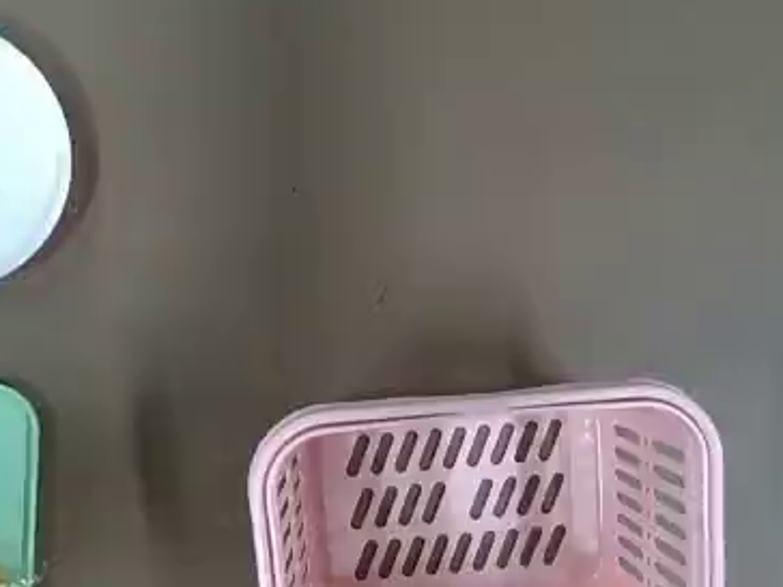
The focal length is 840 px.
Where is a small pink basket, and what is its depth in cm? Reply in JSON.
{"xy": [465, 553], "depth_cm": 64.4}
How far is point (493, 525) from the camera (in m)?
0.642
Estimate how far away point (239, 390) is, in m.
0.624
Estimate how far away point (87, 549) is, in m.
0.640
